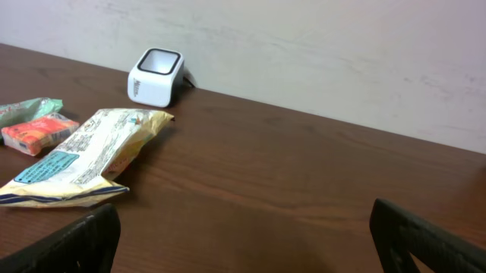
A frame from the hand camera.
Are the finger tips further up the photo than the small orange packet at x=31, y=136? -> No
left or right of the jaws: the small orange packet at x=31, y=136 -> Left
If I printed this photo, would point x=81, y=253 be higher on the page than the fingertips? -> No
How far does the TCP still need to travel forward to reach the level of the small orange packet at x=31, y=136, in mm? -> 211 mm
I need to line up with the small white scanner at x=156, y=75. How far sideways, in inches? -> 6.7 in left
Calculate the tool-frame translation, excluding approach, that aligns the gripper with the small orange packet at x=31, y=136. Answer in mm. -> 271 mm left / 60 mm down
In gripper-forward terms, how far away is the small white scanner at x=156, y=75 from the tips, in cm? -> 41.6 cm
